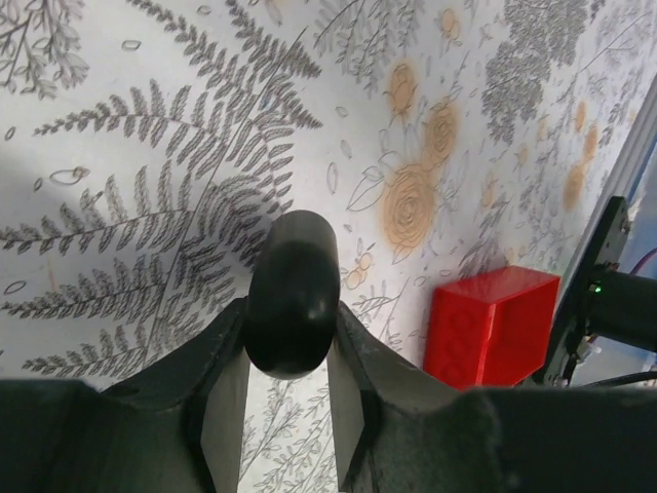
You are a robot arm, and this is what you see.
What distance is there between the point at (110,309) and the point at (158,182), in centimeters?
4.1 cm
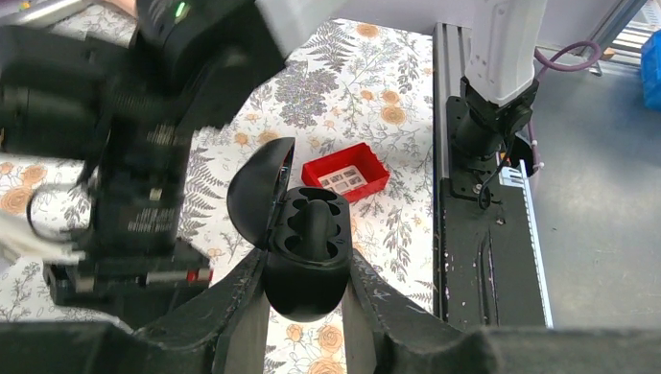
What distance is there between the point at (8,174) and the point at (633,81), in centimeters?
103.5 cm
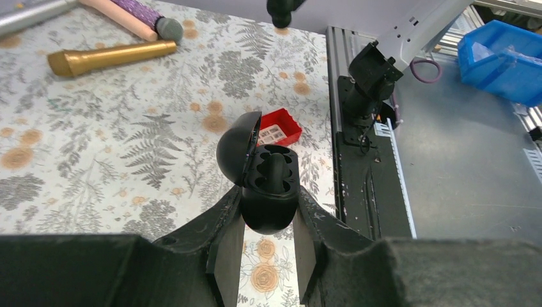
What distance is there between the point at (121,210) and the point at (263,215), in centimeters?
38.4 cm
